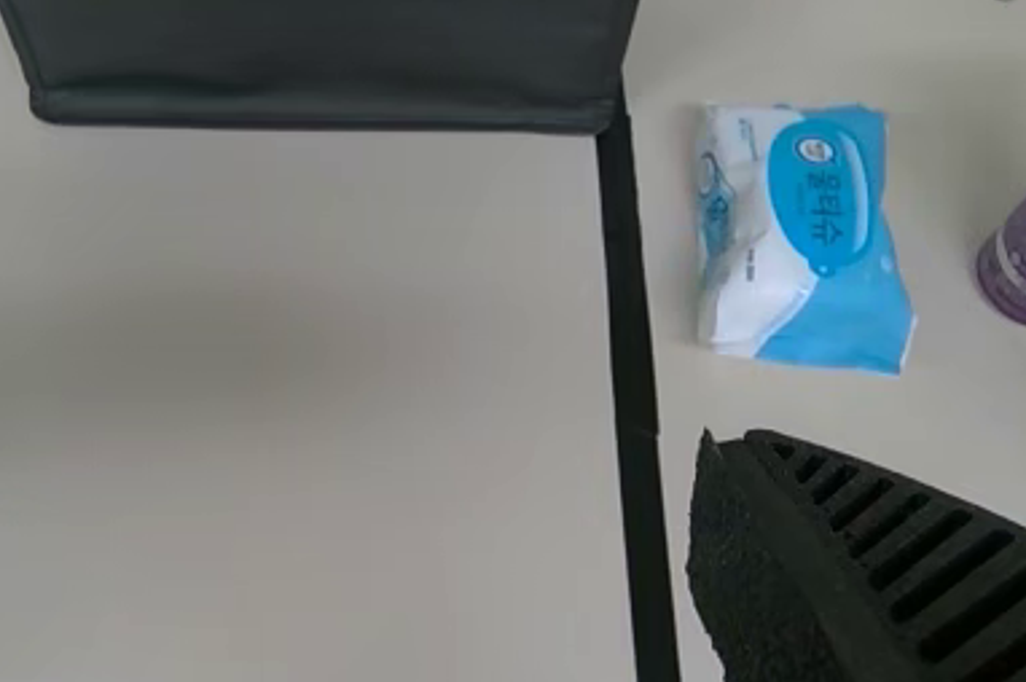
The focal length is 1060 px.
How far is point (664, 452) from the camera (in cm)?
46.9
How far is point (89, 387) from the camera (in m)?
0.479
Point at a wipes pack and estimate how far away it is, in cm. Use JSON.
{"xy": [801, 288], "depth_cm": 44.8}
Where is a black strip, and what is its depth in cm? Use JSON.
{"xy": [624, 248], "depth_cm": 51.5}
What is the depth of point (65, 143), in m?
0.537
